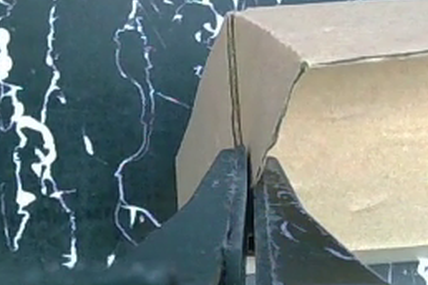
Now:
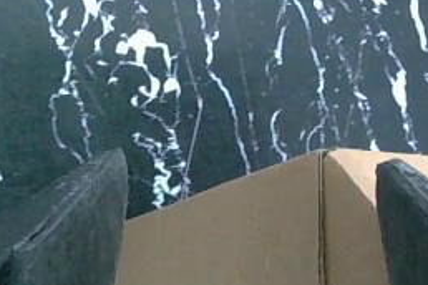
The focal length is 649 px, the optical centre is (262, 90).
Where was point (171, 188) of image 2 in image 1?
hidden
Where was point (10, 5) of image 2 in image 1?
out of view
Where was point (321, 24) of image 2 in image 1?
out of view
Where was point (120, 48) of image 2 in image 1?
out of view
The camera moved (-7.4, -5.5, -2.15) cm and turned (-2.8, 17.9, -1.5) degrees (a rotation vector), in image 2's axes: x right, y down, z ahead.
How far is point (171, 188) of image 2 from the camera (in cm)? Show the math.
Match in image 1: hidden, so can't triangulate
Depth: about 34.7 cm
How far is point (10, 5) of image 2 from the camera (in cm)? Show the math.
Match in image 1: out of view, so can't triangulate
Depth: about 33.3 cm
